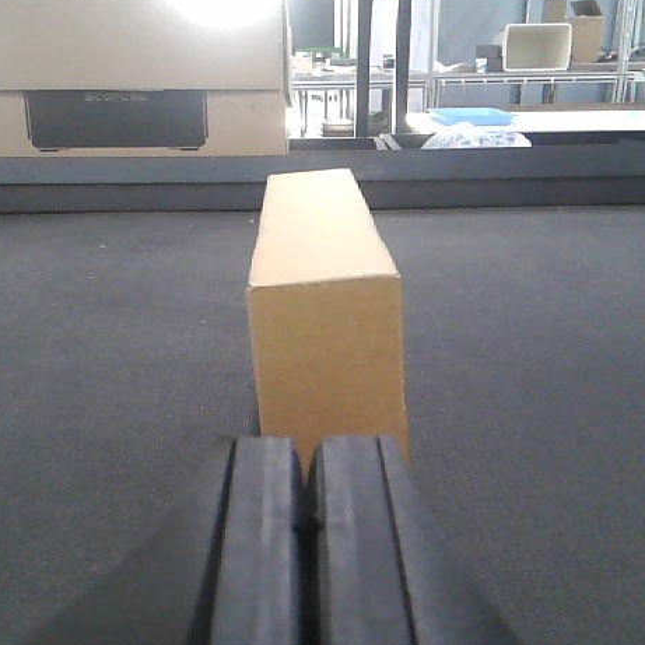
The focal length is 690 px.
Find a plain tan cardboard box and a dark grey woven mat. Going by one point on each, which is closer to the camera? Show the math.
Plain tan cardboard box: at (323, 308), depth ≈ 24.2 cm
Dark grey woven mat: at (31, 400), depth ≈ 48.3 cm
Comparison: 24.2 < 48.3
Closer to the camera: plain tan cardboard box
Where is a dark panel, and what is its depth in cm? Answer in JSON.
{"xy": [116, 121], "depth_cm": 98.5}
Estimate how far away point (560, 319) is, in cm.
60.1
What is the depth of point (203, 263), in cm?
76.4
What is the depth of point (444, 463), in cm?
40.2
